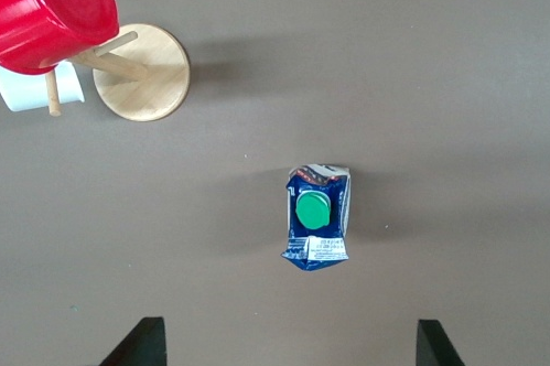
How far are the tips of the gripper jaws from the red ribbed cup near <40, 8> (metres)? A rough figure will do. 0.26 metres
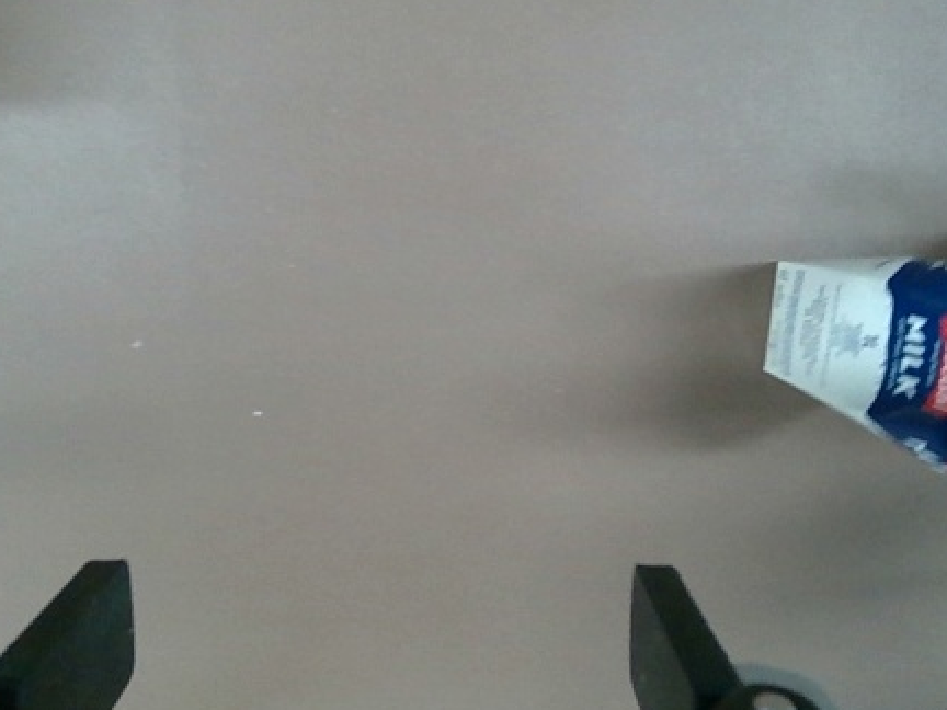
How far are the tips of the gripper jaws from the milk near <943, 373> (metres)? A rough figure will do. 0.33 metres
